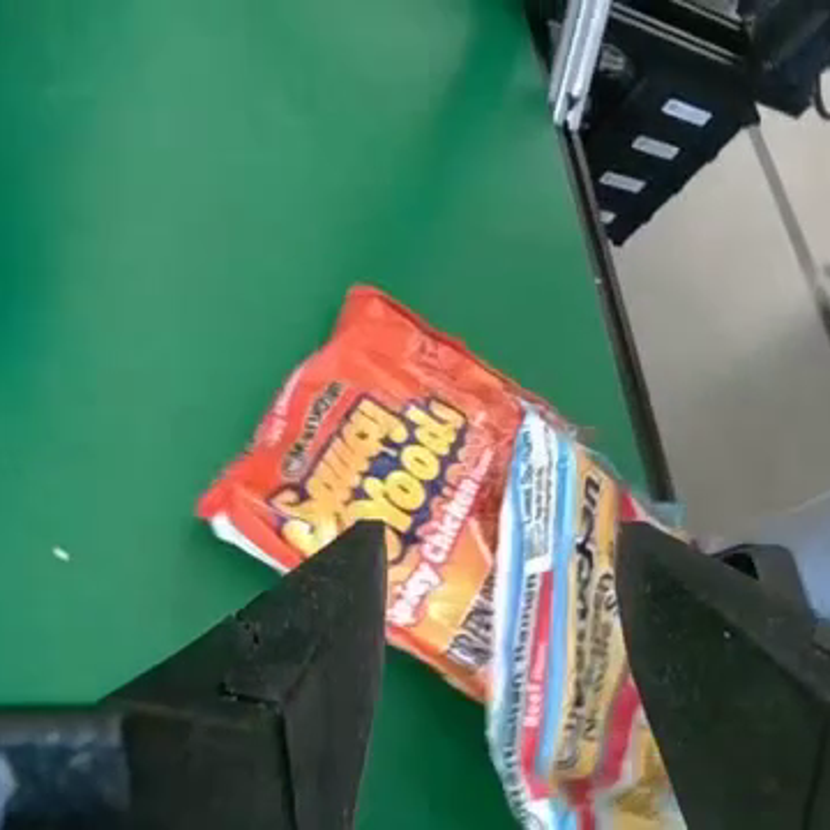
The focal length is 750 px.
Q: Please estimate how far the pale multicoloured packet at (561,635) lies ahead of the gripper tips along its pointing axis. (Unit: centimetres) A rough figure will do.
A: 9
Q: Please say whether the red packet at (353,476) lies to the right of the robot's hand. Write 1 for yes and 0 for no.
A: 0
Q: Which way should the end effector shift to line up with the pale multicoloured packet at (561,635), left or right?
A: right
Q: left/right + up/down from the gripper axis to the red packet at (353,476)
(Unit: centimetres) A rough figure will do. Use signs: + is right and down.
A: -4, 5
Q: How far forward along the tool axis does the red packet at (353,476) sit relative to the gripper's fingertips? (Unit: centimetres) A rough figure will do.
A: 14
